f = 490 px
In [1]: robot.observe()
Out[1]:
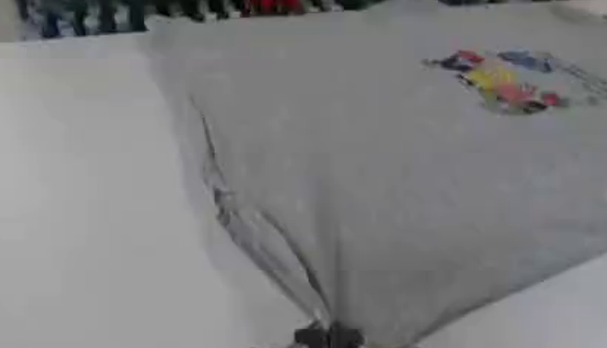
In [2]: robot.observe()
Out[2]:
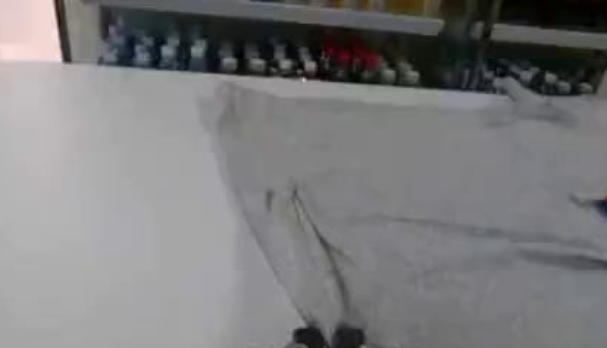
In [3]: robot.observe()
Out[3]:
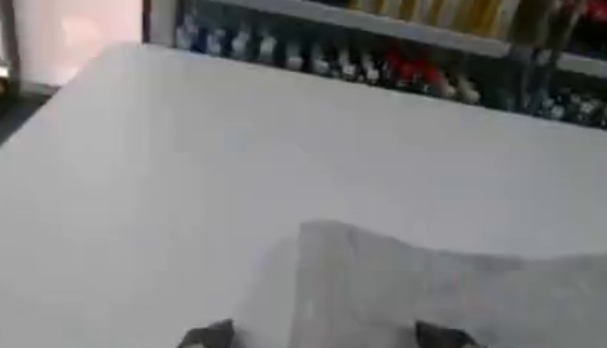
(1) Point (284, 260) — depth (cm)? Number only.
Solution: 28.3
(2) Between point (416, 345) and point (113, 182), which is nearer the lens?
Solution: point (416, 345)
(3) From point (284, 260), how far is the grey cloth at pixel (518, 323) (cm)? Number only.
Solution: 13.7
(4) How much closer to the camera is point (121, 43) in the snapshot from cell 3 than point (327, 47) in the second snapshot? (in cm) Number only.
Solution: 83.9
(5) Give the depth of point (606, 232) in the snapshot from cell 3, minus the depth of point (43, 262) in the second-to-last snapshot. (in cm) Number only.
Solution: 14.0
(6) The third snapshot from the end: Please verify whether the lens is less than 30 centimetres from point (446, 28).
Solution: No.
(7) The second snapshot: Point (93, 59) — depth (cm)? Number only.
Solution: 125.9
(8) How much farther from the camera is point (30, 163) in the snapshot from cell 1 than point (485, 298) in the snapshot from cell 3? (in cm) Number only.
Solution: 7.0
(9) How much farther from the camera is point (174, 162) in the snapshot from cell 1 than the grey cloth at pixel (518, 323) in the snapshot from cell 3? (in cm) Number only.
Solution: 8.8
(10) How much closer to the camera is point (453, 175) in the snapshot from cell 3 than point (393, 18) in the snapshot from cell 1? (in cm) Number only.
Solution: 20.7
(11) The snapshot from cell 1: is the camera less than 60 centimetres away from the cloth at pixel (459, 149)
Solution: Yes.
